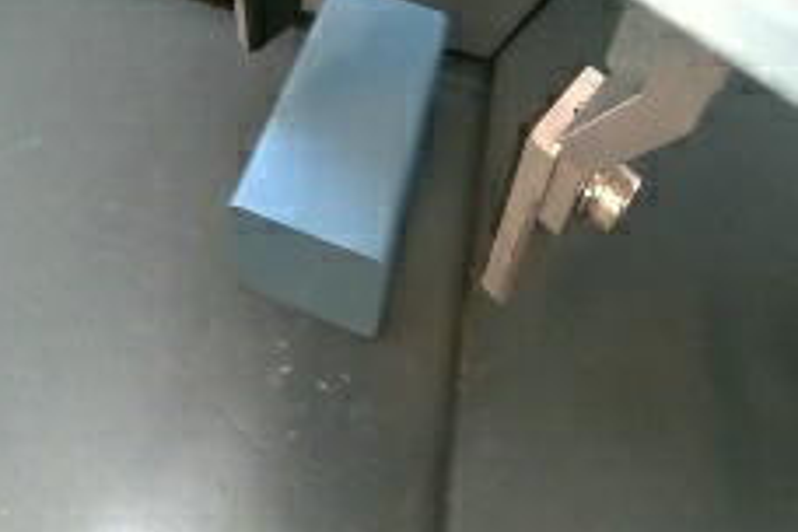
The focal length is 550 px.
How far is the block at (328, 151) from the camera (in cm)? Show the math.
Real span ≈ 4.9 cm
Edges: (264, 135), (413, 174)
Span in pixels = sqrt((413 - 264)^2 + (174 - 135)^2) = 154 px
Depth = focal length * real span / span in pixels = 550 * 4.9 / 154 = 17.5 cm
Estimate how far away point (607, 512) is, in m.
0.117
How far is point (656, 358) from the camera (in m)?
0.129
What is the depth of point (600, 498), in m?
0.120
